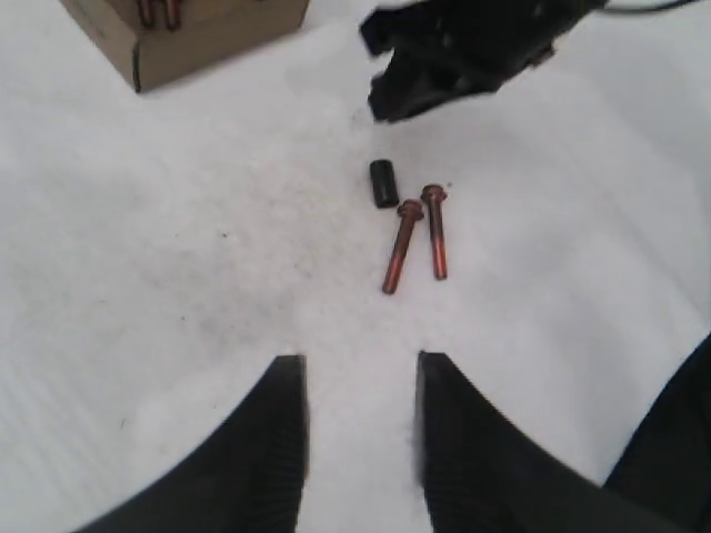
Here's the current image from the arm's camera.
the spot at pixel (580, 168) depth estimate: 0.488 meters
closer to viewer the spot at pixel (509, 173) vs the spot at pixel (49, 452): The spot at pixel (49, 452)
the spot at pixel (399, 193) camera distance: 0.413 meters
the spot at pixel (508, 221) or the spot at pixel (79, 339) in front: The spot at pixel (79, 339)
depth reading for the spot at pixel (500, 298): 0.404 meters
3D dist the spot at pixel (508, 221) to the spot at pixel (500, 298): 0.068 meters
